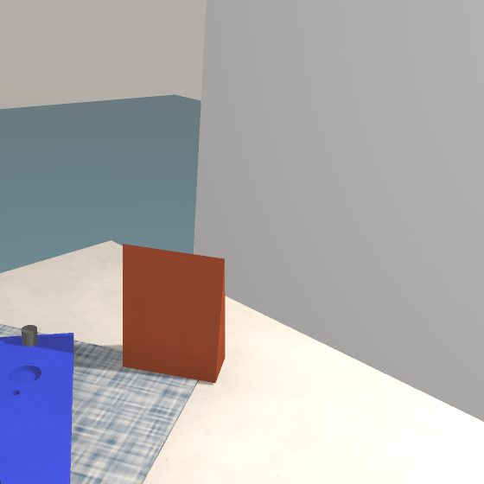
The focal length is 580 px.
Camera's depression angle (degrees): 22
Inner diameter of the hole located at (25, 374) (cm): 2.6
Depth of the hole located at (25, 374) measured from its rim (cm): 0.5
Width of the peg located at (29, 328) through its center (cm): 1.4
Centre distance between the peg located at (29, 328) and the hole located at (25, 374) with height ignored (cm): 5.0
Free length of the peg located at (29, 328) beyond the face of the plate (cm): 1.5
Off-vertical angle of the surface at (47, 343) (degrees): 90
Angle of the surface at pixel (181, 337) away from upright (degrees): 0
